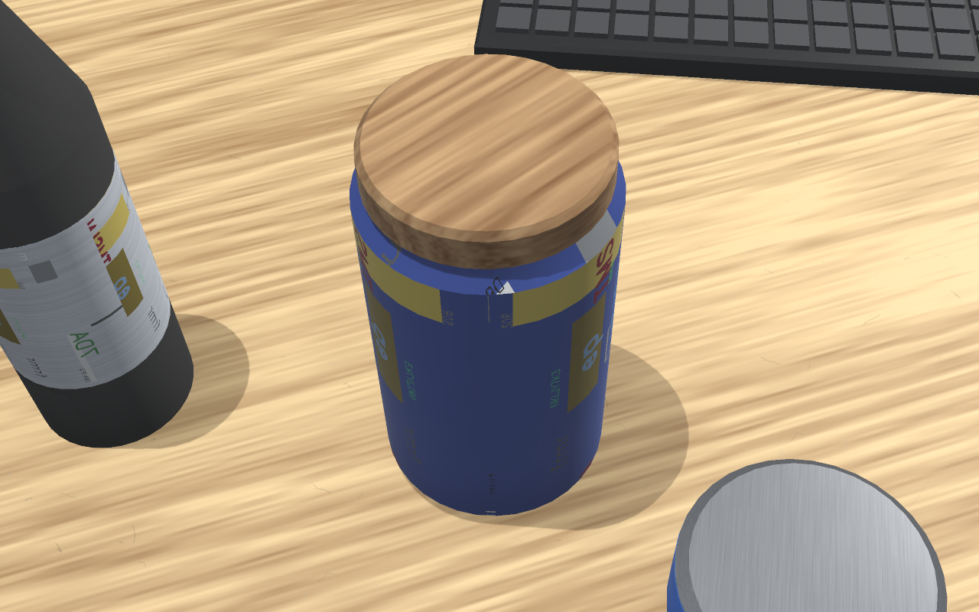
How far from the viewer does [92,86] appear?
568 millimetres

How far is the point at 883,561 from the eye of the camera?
0.37 meters

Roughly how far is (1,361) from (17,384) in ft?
0.05

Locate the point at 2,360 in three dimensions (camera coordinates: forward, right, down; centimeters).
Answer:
(46.8, -19.5, 2.2)

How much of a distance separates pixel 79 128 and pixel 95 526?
0.15 m

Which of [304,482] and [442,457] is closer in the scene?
[442,457]

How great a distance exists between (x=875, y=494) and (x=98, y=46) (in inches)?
16.83

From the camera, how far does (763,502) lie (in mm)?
383

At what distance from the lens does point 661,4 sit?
572mm

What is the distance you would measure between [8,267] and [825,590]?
0.890ft

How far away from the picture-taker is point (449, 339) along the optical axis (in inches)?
13.14

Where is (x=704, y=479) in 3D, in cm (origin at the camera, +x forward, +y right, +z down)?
(42.8, 7.9, 6.4)

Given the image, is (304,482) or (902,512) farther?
(304,482)

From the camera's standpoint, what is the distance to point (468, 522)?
42.0cm

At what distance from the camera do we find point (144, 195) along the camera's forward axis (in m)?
0.52

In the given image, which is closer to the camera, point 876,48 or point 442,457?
point 442,457

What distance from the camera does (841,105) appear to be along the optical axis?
549 millimetres

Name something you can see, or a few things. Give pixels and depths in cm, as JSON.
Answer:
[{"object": "jar", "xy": [489, 275], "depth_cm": 31.4}]
